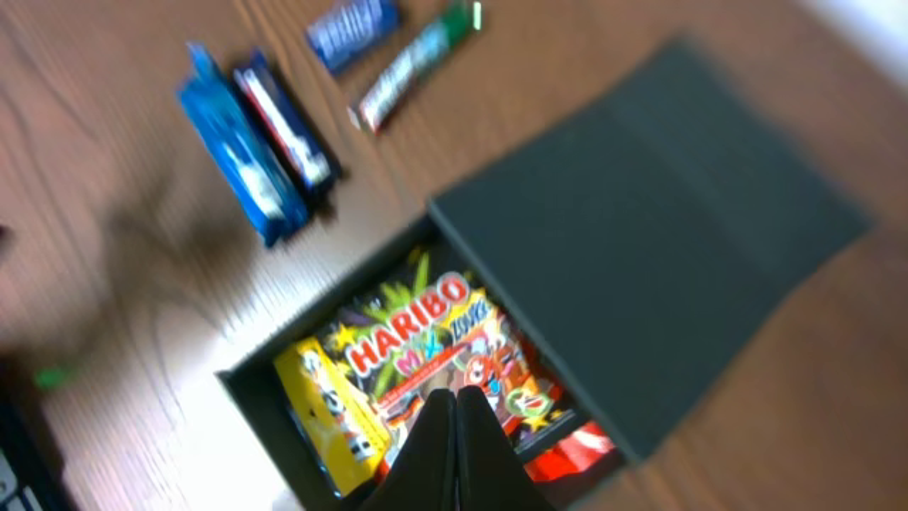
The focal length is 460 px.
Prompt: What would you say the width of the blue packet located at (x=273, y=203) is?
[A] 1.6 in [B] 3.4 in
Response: [A]

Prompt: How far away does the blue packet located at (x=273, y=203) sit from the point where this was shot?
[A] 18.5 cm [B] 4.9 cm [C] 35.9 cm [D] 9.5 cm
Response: [C]

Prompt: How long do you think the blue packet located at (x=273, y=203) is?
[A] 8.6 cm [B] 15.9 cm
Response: [B]

